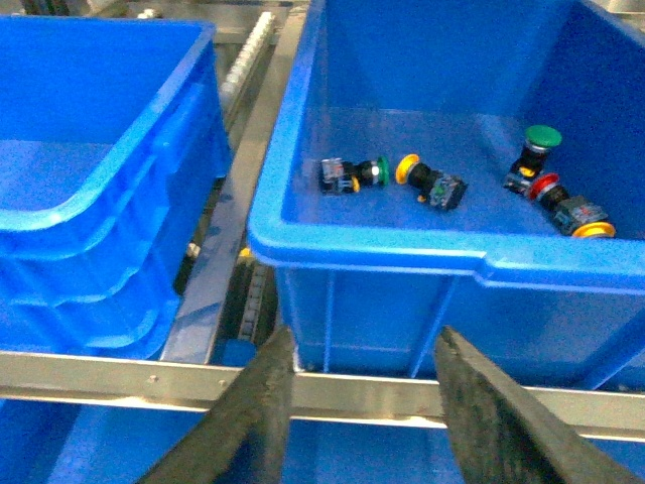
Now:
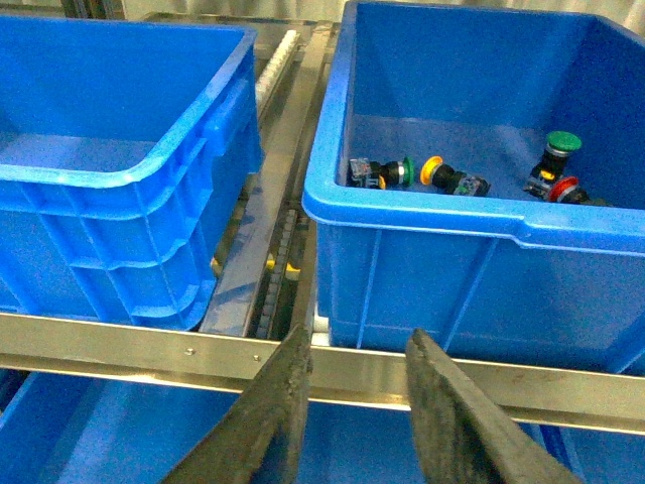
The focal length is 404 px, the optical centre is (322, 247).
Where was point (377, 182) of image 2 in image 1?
[350, 183]
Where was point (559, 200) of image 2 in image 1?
[539, 198]
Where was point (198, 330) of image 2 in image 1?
[158, 357]
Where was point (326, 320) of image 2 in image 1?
hidden
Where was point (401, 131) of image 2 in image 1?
[377, 125]
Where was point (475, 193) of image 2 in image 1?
[451, 194]
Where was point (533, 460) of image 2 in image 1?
on the gripper
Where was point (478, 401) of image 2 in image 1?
on the gripper
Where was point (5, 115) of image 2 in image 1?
out of view
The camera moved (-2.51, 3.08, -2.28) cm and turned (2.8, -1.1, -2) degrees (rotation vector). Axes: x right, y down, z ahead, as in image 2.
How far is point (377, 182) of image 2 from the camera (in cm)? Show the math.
Match in image 1: (350, 183)
Lens distortion: small
Corrected for the turn = (350, 183) rotated by (-2.8, 1.1, 2) degrees = (359, 204)
Shift in y = 204 - 182 = 22 px
Pixels from centre = 204 - 247 = -43 px
Depth = (focal length × move down - pixels from centre × move ahead) / shift = (404 × 3.08 - (-43) × (-2.28)) / 22 = (1244.32 - 98.04) / 22 = 1146.28 / 22 = 52.1 cm
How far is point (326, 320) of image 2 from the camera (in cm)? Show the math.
Match in image 1: hidden, so can't triangulate
Estimated depth ≈ 32.7 cm
